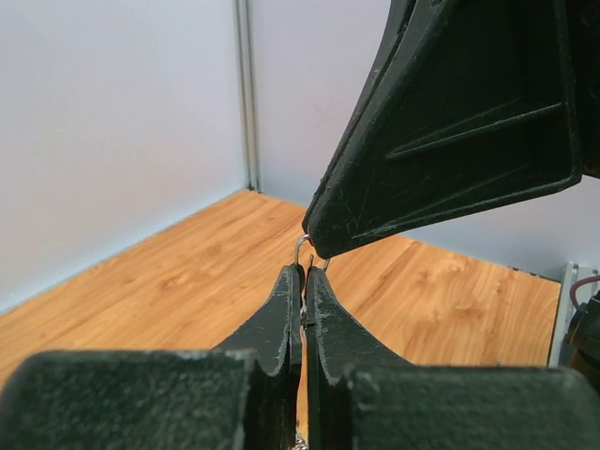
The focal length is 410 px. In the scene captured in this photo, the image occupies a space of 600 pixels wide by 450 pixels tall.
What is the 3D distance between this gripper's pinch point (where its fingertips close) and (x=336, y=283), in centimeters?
53.7

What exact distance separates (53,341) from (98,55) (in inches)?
17.63

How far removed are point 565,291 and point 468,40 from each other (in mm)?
685

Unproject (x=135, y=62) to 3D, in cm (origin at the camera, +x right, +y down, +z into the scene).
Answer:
(-28.8, -28.6, 71.5)

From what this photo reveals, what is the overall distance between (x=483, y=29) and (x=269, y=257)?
658 mm

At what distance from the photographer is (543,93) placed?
109 mm

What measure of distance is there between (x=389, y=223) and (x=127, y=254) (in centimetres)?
72.6

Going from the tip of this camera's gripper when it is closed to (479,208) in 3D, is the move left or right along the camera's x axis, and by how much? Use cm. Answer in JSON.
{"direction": "right", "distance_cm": 5.4}

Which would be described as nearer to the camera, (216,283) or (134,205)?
(216,283)

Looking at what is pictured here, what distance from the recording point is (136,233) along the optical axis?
0.81 metres

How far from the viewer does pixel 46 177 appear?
0.64 m

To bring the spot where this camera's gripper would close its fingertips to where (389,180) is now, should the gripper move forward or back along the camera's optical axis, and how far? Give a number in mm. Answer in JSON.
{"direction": "back", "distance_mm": 29}

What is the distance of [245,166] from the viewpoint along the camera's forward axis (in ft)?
3.39

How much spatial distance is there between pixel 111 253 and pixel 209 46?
0.46m

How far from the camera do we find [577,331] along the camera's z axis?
417 mm

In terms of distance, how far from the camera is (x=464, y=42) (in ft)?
0.35

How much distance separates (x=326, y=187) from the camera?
127 millimetres

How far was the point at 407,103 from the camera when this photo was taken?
11.3 centimetres

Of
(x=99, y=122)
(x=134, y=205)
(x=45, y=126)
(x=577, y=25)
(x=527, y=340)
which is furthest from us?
(x=134, y=205)

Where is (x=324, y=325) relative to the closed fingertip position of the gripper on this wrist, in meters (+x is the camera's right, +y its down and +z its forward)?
(0.004, 0.004, -0.058)

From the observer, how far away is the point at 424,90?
0.366ft

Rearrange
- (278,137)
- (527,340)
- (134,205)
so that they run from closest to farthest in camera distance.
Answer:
1. (527,340)
2. (134,205)
3. (278,137)

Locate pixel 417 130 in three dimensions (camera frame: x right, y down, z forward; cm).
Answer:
(3.4, -2.7, 11.6)

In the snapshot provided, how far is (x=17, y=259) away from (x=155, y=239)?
0.757ft

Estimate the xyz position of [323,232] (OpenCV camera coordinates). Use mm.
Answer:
(7, 2, 124)

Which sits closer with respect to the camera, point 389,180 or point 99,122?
point 389,180

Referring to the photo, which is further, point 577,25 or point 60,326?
point 60,326
